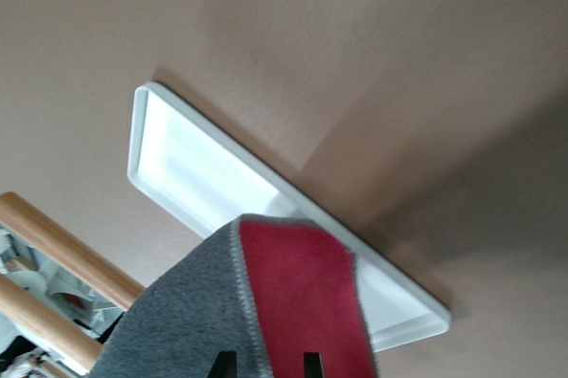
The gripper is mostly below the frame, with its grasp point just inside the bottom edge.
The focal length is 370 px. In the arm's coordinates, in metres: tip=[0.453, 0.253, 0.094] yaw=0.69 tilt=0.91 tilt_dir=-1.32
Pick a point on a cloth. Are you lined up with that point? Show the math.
Cloth: pixel (199, 311)
Where the gripper would land, going straight down: (352, 223)
Error right in the picture ≈ -0.041 m
Error up in the picture ≈ 0.008 m (as if seen from straight overhead; perspective puts the point's pixel below the landing spot)
Picture right, in the arm's axes = (cos(yaw), sin(yaw)) = (cos(0.69), sin(0.69)) = (0.771, 0.637)
Picture up, in the arm's axes = (-sin(yaw), cos(yaw)) = (-0.637, 0.771)
Move = error right · picture right + error up · picture up = -0.041 · (0.771, 0.637) + 0.008 · (-0.637, 0.771) = (-0.037, -0.020) m
New position = tip + move = (0.453, 0.253) + (-0.037, -0.020) = (0.416, 0.233) m
Length of the move = √((-0.037)² + (-0.020)²) = 0.042 m
Lined up (within 0.02 m)? 0.042 ≥ 0.02, so no
